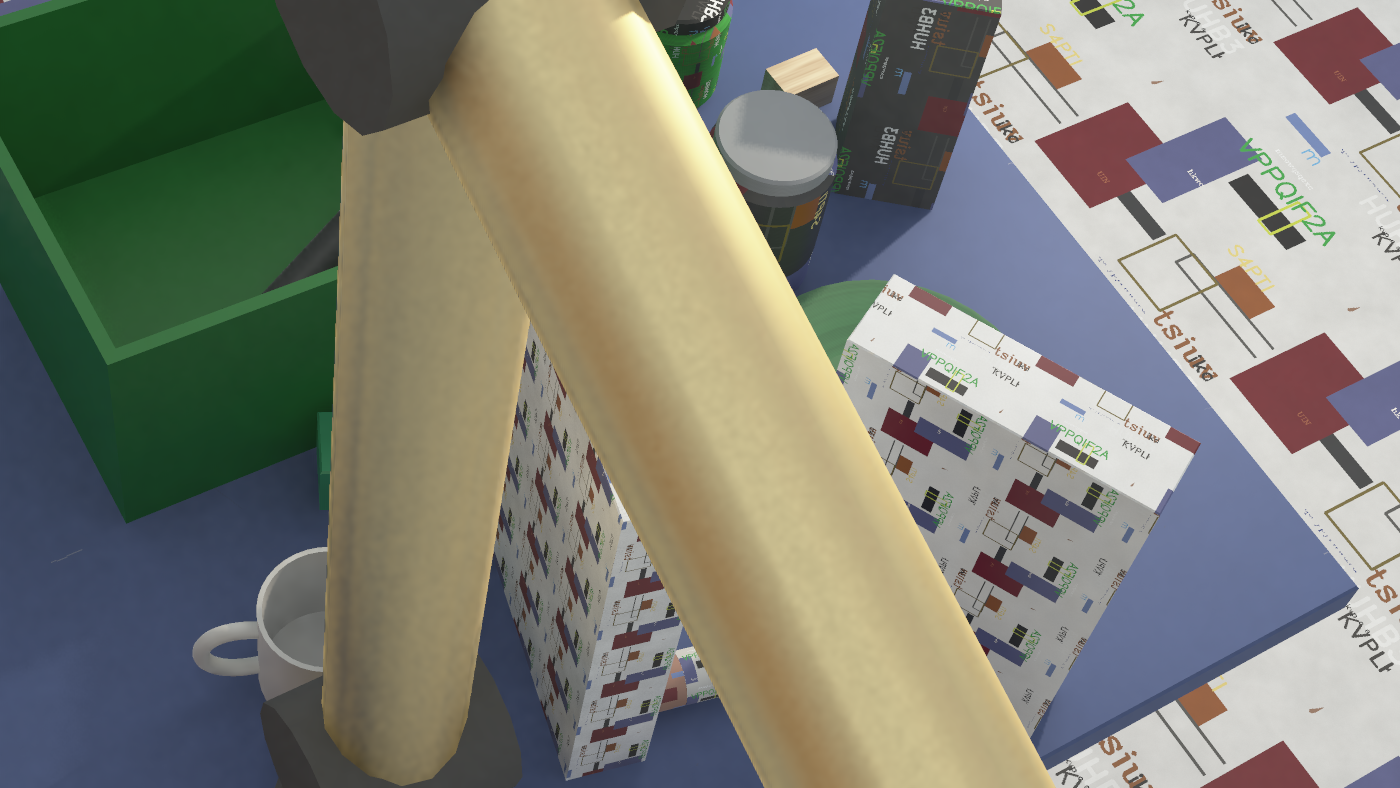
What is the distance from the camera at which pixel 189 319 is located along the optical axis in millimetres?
1512

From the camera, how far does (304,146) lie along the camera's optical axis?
5.259 ft

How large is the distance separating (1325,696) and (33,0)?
1.506m

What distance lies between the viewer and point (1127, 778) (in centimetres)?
217.3

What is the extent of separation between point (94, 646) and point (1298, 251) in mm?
1578

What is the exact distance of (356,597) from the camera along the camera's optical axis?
1045mm

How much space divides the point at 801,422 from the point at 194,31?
93.5 centimetres

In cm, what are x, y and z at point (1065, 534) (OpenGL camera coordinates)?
(19.3, -7.4, -124.5)

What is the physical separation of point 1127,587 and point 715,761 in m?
0.299

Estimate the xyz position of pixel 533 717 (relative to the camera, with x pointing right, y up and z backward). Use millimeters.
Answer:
(-98, -191, -1393)

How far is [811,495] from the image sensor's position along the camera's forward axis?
66.3cm

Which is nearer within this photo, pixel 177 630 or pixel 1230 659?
pixel 177 630

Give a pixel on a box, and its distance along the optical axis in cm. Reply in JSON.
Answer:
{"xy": [1010, 478], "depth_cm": 123.6}

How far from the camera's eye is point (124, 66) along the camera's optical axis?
58.81 inches

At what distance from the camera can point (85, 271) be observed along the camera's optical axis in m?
1.521

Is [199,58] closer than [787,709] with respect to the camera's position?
No

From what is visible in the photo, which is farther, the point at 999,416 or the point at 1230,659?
the point at 1230,659

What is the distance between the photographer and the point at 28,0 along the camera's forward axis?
8.223 ft
